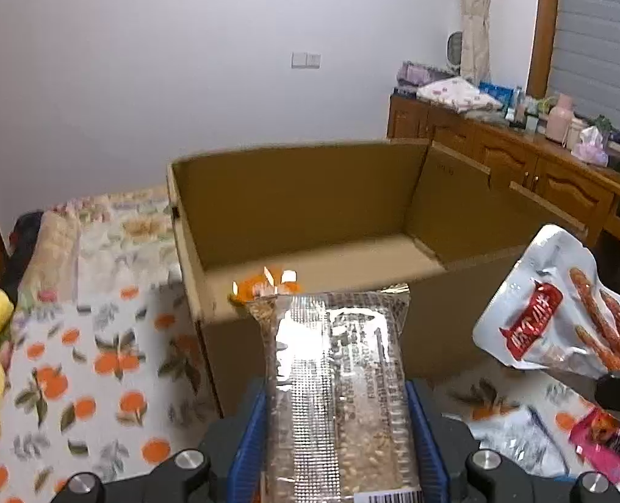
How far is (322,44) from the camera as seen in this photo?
1.92m

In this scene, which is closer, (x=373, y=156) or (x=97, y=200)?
(x=373, y=156)

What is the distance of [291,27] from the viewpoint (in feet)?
5.90

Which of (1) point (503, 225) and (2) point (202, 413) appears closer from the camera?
(2) point (202, 413)

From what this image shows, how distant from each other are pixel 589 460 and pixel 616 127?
182.3 cm

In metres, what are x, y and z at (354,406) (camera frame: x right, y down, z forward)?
(0.012, 0.043, 0.097)

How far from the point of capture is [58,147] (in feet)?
5.26

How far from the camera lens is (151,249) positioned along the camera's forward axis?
0.96 m

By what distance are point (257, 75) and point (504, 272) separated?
6.485 feet

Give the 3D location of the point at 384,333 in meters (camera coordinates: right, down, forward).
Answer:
(0.024, 0.026, 0.116)

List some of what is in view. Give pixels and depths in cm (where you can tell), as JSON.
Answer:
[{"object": "open cardboard box", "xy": [307, 203], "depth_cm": 40.6}, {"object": "clear-wrapped grain bar", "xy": [337, 410]}, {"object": "wooden sideboard", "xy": [558, 179], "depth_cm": 125.0}, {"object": "orange packet", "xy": [264, 288]}, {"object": "orange-print cloth", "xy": [87, 410], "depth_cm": 23.1}]

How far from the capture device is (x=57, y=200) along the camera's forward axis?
172.8 cm

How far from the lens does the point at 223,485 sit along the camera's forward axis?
2.65 inches

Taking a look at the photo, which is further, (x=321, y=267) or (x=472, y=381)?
(x=321, y=267)

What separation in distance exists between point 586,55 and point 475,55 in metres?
0.65

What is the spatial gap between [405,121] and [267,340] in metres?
2.27

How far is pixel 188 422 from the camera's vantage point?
233mm

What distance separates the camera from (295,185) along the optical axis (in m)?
0.39
